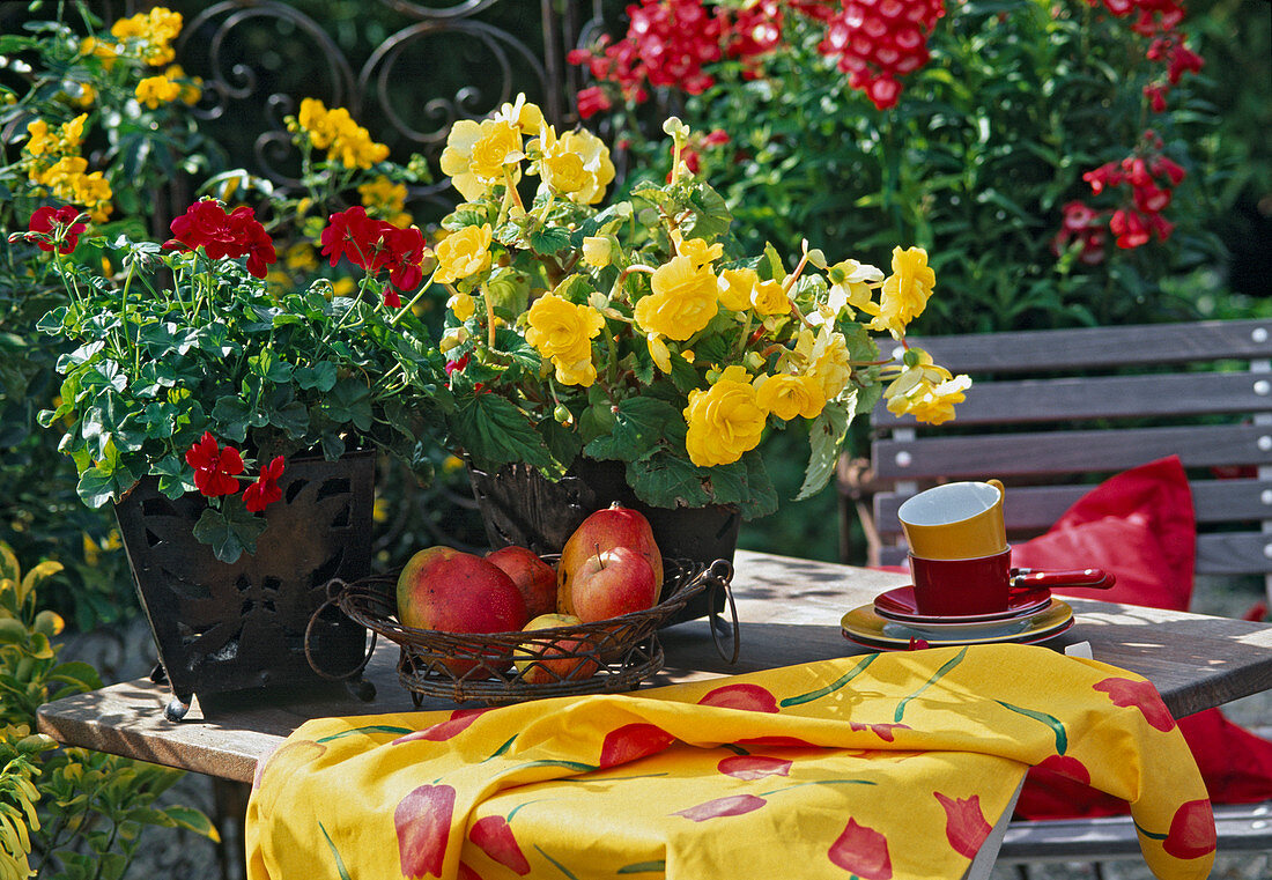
- Which is farther out, the red cushion at column 1128, row 537 or the stacked plate at column 944, row 629?
- The red cushion.
- Please tell me the depth of the dark metal planter at column 594, row 492 as seen from the camera. Use centimeters. A rough figure will do.
- Approx. 143 cm.
- Find the distance between the red apple at column 458, row 598 and the camera. Use centimeters. A rough figure will do.
- Approx. 130 cm.
- For the wire fruit basket and the surface at column 793, row 47, whose distance to the camera is larger?
- The surface at column 793, row 47.
